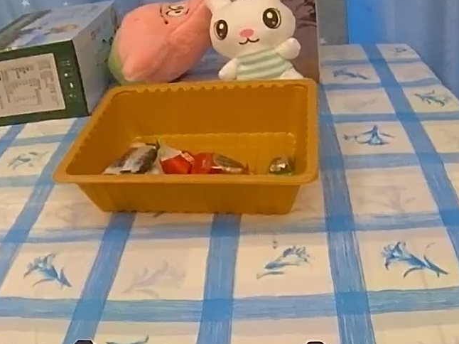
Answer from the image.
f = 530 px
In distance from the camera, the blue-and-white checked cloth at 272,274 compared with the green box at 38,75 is closer.
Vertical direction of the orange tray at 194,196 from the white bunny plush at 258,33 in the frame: down
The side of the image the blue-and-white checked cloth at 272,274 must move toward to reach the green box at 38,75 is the left.
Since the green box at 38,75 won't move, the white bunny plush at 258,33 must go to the left in the image to meet it.
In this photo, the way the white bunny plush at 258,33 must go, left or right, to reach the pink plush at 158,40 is left.
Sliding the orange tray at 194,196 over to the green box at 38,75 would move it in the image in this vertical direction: up.
